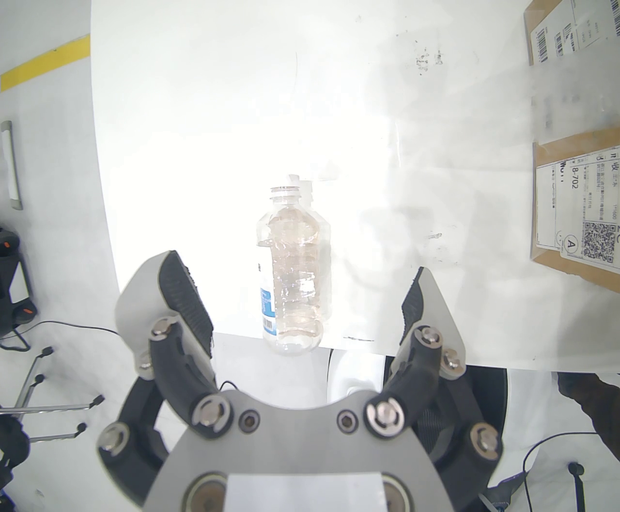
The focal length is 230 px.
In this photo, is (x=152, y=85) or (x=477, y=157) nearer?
(x=477, y=157)

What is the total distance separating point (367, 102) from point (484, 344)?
291 millimetres

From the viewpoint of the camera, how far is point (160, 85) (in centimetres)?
26.1

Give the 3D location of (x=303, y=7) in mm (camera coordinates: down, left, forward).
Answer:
(-249, -2, 213)

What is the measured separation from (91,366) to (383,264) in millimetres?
1875

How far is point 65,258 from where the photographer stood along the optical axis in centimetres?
118.2

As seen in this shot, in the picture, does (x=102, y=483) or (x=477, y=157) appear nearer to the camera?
(x=477, y=157)

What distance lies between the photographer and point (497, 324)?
0.244 m

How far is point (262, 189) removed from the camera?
265 mm

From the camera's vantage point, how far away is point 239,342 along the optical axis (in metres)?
1.103

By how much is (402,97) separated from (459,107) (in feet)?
0.177

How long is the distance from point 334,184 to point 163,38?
0.263 m

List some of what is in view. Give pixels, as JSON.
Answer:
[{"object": "clear plastic bottle", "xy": [294, 287]}]

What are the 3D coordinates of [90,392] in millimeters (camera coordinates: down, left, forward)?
(874, 1378, 1399)

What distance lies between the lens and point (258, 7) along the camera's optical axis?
22.0cm

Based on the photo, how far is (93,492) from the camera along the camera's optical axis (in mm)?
1746

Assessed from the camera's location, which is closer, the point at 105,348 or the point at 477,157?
the point at 477,157

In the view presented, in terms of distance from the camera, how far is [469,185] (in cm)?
22.1
